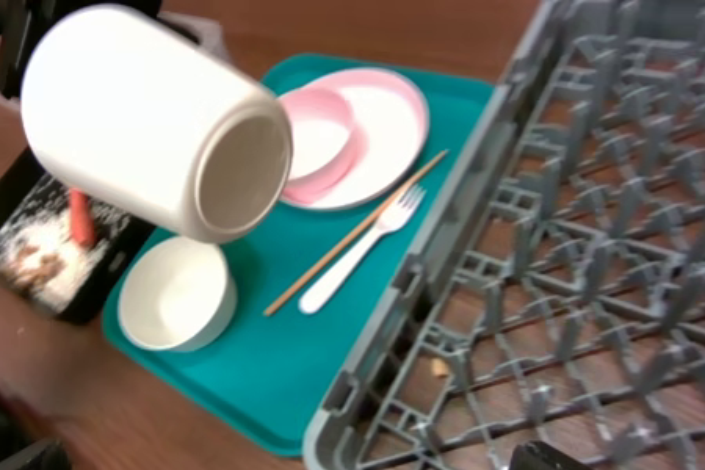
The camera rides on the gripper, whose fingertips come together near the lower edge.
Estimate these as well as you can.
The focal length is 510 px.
fingertip distance (the teal tray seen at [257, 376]):
14.9 inches
sideways offset of the white fork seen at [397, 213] from fingertips:
3.9 inches right
the white fork depth (from camera):
19.1 inches
